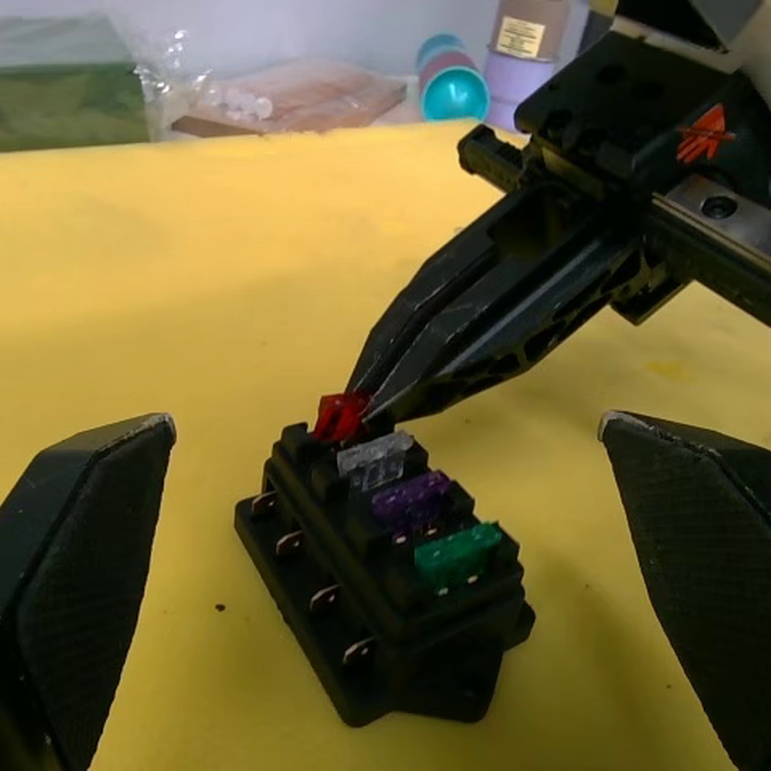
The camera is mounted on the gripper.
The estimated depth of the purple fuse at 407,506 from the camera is 139mm.
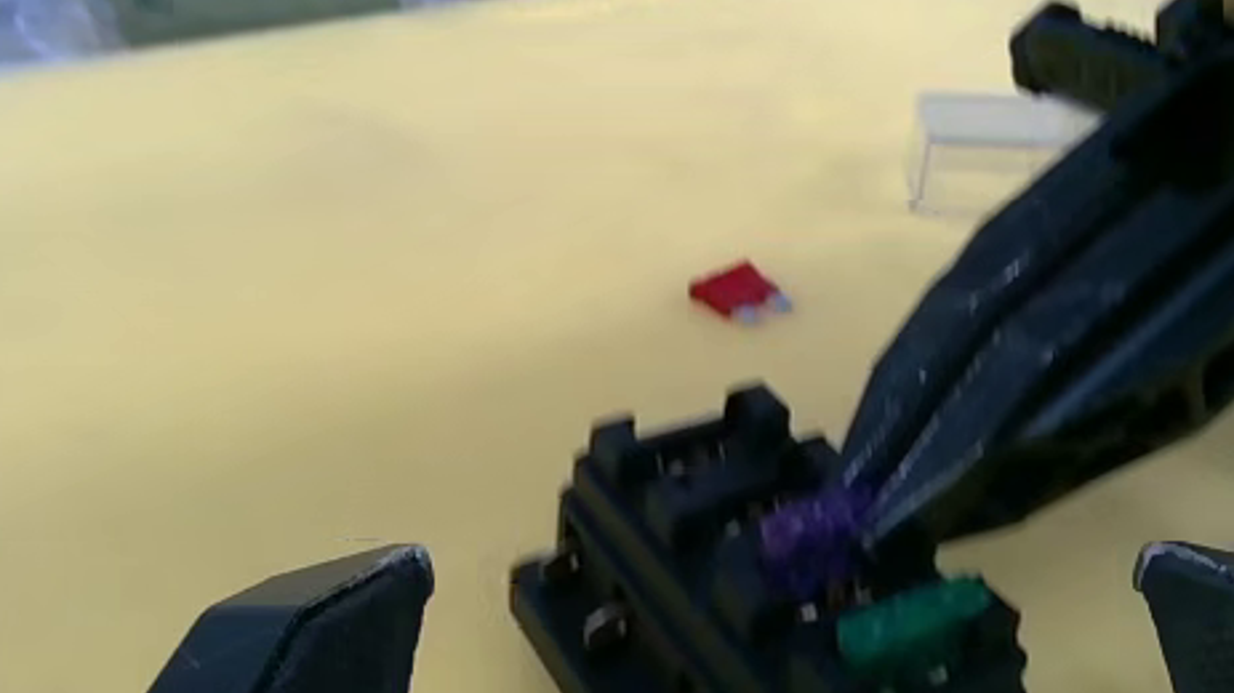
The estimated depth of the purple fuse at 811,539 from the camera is 126mm.
